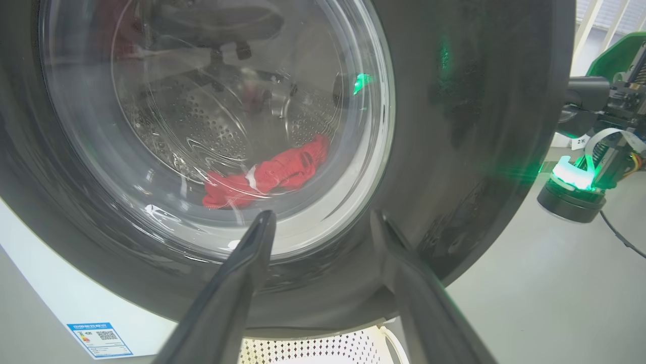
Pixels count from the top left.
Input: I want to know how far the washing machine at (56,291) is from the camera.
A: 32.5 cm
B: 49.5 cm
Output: A: 32.5 cm
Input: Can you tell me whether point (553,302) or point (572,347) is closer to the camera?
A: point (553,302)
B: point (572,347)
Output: B: point (572,347)
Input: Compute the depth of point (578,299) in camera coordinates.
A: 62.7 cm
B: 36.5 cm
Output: A: 62.7 cm
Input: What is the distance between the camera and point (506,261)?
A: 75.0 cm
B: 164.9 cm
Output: A: 75.0 cm
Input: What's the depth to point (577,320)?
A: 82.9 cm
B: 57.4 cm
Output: B: 57.4 cm
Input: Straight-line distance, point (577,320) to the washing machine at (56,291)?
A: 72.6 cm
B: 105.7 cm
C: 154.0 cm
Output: B: 105.7 cm
